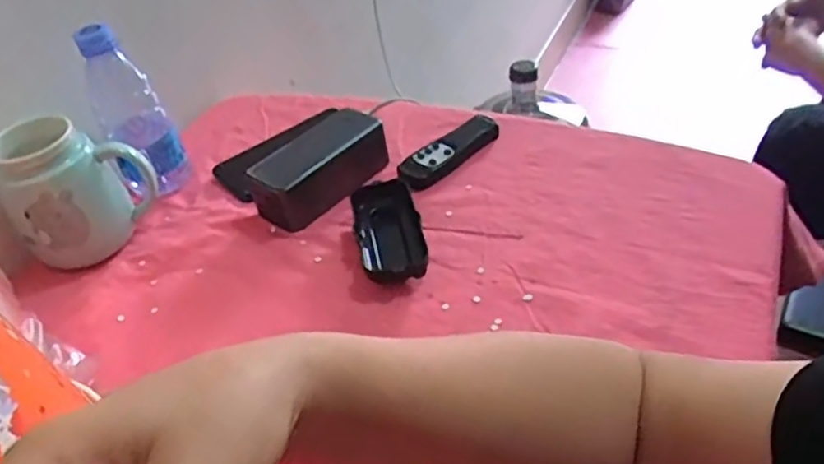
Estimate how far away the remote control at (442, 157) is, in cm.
62.8
